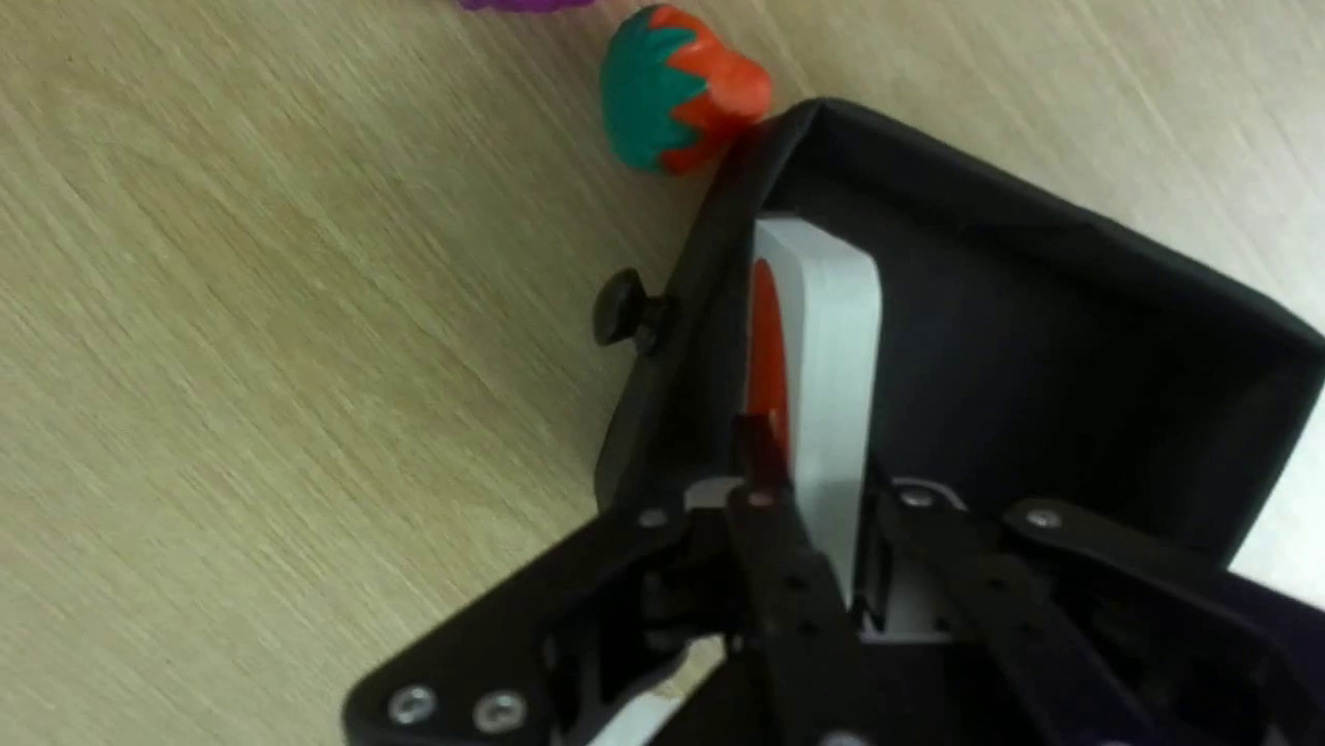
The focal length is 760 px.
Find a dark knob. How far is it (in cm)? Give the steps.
Location: (627, 312)
Endpoints: (624, 339), (636, 272)
Size in pixels = sqrt((636 - 624)^2 + (339 - 272)^2) = 68 px
Actual size: about 2.2 cm
Distance from the camera = focal length * actual size / size in pixels = 760 * 2.2 / 68 = 24.6 cm
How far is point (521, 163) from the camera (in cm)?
24.1
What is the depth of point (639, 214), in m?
0.25
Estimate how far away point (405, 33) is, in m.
0.23
